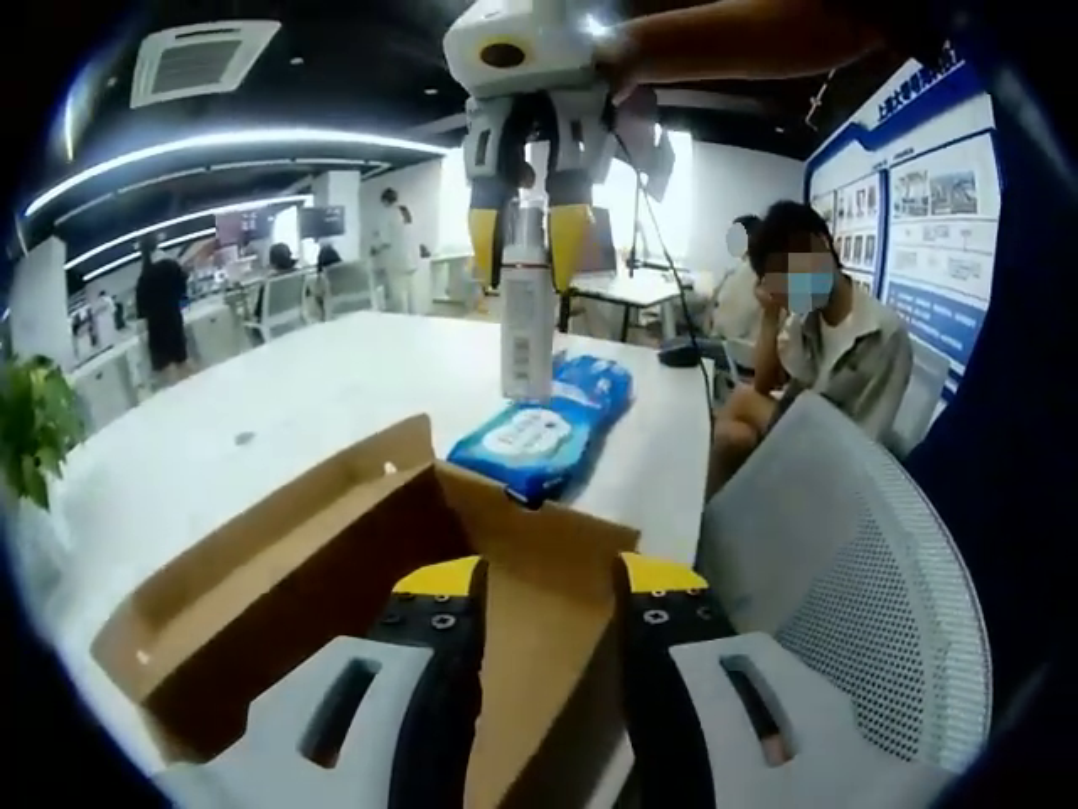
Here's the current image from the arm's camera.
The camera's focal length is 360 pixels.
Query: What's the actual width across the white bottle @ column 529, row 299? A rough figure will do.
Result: I'd estimate 31 millimeters.
